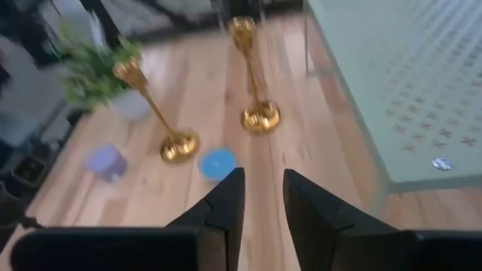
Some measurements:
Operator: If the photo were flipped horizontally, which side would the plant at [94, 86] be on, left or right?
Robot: right
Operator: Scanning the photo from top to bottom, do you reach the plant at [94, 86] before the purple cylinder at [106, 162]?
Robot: yes
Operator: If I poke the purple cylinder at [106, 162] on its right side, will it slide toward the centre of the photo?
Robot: no
